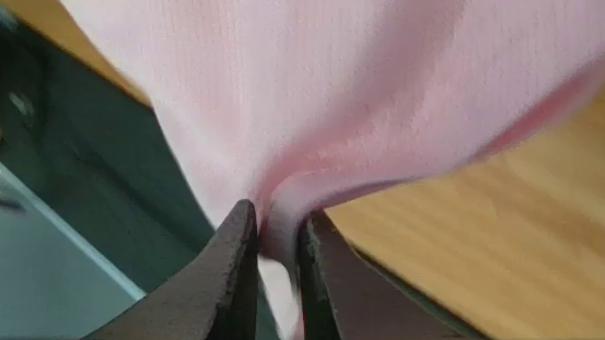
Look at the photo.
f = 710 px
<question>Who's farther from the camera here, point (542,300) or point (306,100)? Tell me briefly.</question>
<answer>Of point (542,300) and point (306,100), the one sitting further away is point (542,300).</answer>
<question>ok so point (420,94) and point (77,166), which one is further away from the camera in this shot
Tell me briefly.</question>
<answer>Comparing point (77,166) and point (420,94), the more distant object is point (77,166).</answer>
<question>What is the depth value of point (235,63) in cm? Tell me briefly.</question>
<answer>Point (235,63) sits 17.5 centimeters from the camera.</answer>
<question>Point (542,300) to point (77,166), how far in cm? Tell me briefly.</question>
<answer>The Euclidean distance from point (542,300) to point (77,166) measures 33.0 centimeters.</answer>
